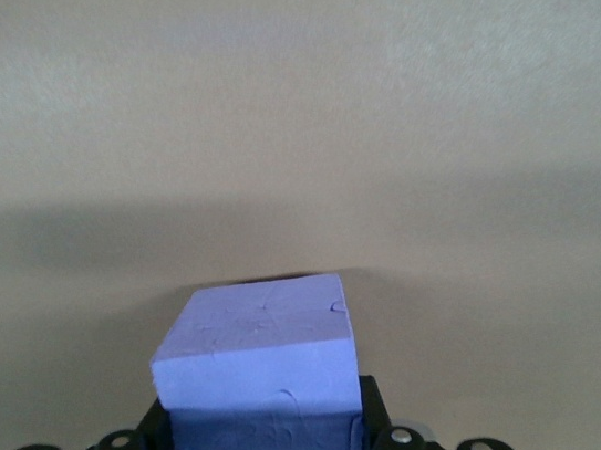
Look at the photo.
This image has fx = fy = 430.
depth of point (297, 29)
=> 176 mm
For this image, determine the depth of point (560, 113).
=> 183 mm
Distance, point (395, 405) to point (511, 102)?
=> 151 mm
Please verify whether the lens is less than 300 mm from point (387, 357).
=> yes
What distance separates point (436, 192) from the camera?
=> 190 mm
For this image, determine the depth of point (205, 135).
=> 184 mm
